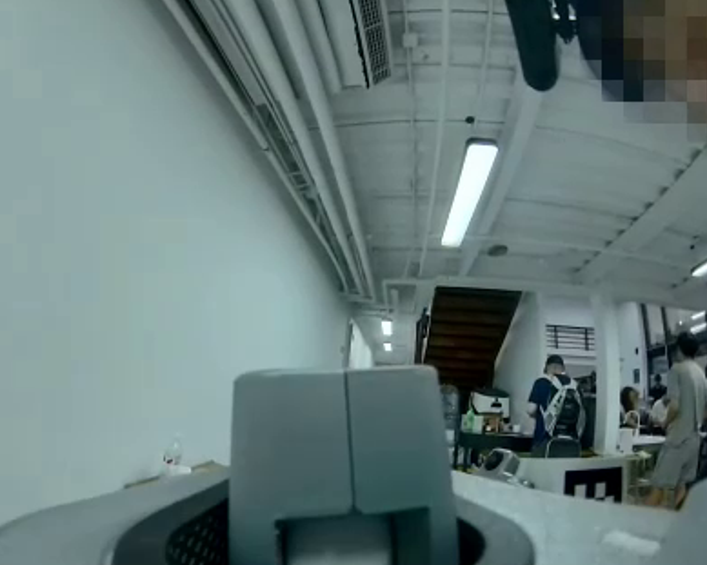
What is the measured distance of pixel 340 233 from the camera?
8.251ft

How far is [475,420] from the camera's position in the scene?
2704 mm

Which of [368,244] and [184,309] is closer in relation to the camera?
[184,309]

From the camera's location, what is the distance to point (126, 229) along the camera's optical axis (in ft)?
2.64

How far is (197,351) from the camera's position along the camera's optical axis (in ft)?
3.78

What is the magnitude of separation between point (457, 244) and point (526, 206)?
777 mm

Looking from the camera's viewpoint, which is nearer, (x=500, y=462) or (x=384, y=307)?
(x=500, y=462)

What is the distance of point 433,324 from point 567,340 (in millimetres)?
2032

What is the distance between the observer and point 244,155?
157.3cm

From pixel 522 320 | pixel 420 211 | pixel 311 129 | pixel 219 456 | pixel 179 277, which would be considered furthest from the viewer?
pixel 522 320

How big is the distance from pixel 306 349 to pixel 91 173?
225.9 cm

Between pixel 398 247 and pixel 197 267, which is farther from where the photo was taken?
pixel 398 247

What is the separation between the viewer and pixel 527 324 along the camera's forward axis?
3.55 m

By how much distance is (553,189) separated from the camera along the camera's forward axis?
2141 millimetres

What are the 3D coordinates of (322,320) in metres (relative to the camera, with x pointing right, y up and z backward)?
(-0.358, -0.440, -3.141)

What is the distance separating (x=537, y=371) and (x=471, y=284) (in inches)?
55.17

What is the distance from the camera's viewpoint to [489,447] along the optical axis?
87.21 inches

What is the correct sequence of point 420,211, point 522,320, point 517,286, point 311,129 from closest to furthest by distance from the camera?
point 311,129 → point 420,211 → point 517,286 → point 522,320

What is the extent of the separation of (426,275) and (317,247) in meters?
1.61

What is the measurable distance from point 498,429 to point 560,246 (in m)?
2.10

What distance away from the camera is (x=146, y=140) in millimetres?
868

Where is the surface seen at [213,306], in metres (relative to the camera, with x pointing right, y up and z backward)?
(-0.716, -0.108, -1.296)

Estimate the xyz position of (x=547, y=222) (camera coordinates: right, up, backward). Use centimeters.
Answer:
(196.8, 65.5, -254.2)
